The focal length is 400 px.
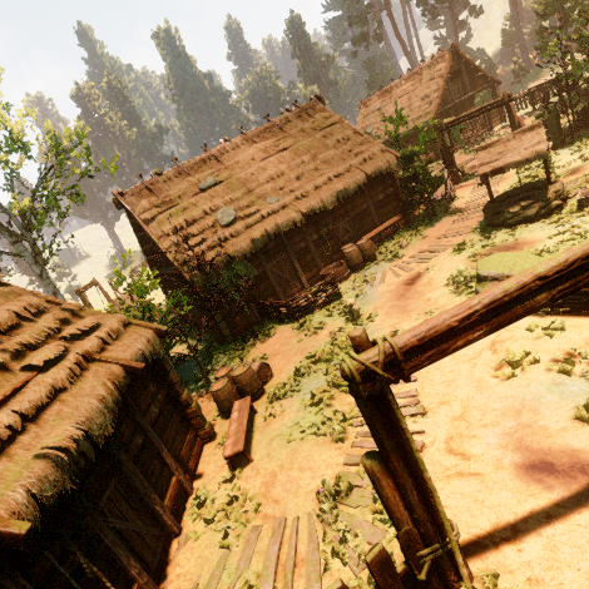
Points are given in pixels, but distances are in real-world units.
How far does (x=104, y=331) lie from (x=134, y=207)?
11.4m

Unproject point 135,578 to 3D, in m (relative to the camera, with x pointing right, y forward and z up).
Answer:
(-2.68, 6.21, -4.81)

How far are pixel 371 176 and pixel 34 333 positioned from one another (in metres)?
16.6

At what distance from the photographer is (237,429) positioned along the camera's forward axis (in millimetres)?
9601

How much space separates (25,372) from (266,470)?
17.1 ft

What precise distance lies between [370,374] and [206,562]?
222 inches

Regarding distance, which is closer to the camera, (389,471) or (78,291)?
(389,471)

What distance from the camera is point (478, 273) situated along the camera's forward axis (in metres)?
10.9

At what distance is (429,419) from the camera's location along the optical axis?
8224 mm

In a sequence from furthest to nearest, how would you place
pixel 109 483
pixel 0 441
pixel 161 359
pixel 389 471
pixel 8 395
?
pixel 161 359 → pixel 109 483 → pixel 8 395 → pixel 0 441 → pixel 389 471

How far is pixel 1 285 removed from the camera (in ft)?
31.5

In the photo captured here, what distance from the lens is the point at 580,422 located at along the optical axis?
6569mm

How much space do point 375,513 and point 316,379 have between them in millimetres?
4929

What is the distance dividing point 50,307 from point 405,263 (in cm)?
1306

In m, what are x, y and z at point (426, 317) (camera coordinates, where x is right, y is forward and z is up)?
(3.84, 12.03, -0.73)

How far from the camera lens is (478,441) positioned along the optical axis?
722cm

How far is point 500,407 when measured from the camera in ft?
25.5

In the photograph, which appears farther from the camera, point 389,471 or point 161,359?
point 161,359

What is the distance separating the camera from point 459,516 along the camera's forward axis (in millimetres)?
5854

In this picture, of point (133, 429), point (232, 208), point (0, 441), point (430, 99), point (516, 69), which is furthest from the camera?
point (516, 69)

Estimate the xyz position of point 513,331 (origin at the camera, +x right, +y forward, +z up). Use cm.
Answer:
(498, 950, -89)

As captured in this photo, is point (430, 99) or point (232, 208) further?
point (430, 99)

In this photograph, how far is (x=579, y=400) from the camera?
22.8ft
